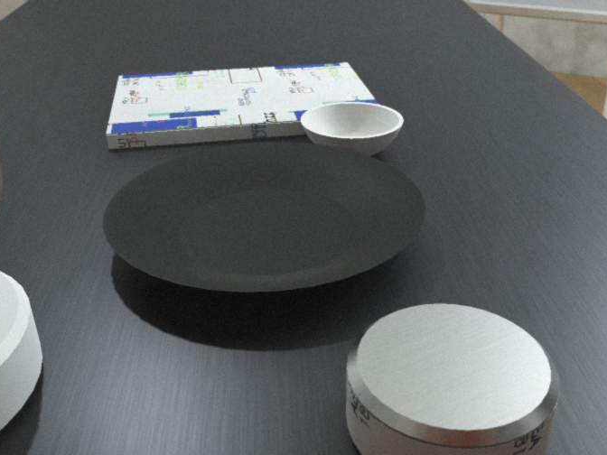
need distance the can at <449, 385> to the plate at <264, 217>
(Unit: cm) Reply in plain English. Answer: roughly 21.5 centimeters
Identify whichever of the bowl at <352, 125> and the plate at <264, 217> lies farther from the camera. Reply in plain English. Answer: The bowl, by depth.
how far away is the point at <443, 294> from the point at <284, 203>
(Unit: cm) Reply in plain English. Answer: About 13.7 centimeters.
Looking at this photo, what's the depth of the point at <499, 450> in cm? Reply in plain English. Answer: 24.8 centimeters.
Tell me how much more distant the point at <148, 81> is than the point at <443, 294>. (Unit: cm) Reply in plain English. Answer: The gap is 29.9 centimeters.
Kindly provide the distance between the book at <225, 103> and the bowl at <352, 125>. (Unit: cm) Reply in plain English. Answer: Close to 12.1 centimeters.
